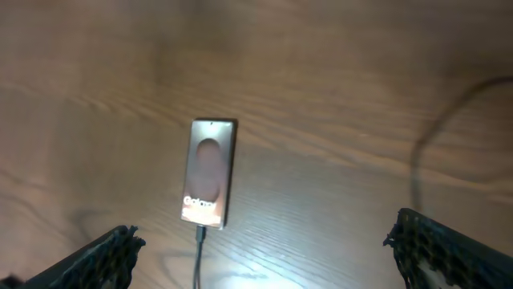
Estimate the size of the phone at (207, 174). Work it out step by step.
Real size ≈ 16.4 cm
Edges: (202, 225), (214, 118)
Size in pixels = √((214 - 202)² + (225 - 118)²) = 108 px
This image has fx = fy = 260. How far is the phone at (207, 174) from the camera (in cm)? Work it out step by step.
Depth = focal length × real size / size in pixels = 260 × 16.4 / 108 = 39.5 cm
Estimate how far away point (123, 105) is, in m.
0.488
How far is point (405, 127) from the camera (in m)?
0.333
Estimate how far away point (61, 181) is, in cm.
52.1
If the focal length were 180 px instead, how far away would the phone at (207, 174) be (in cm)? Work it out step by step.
Depth = focal length × real size / size in pixels = 180 × 16.4 / 108 = 27.3 cm
